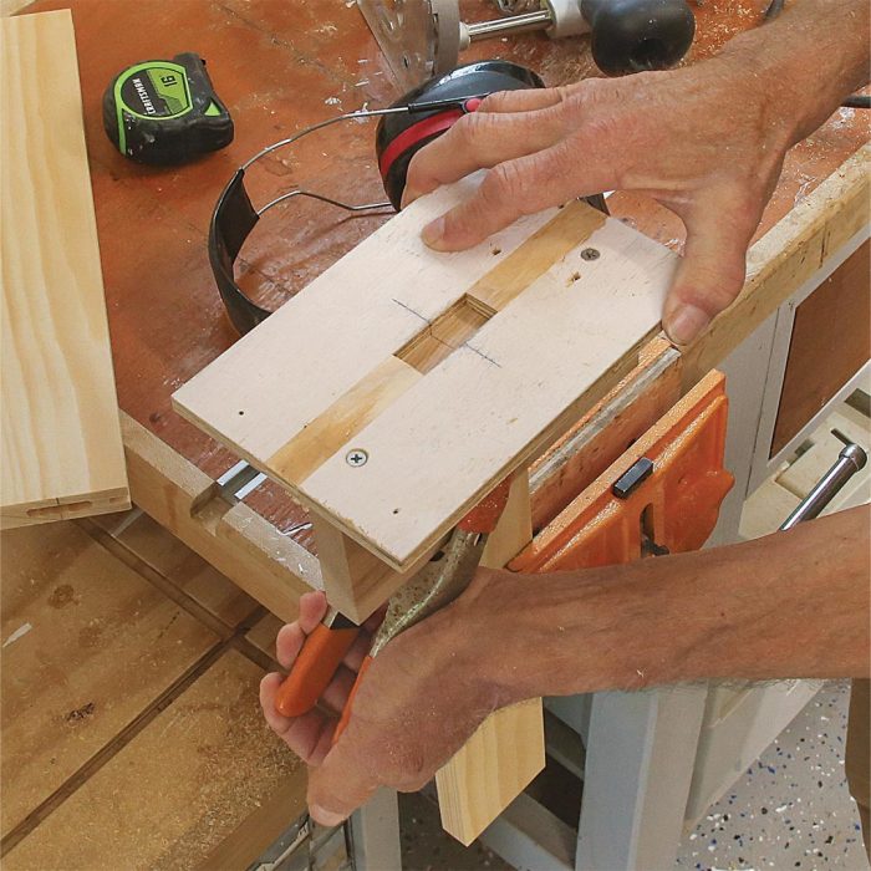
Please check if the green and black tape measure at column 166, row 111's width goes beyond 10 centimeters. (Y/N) N
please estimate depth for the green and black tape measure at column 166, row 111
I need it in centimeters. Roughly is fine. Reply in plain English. About 96 centimeters.
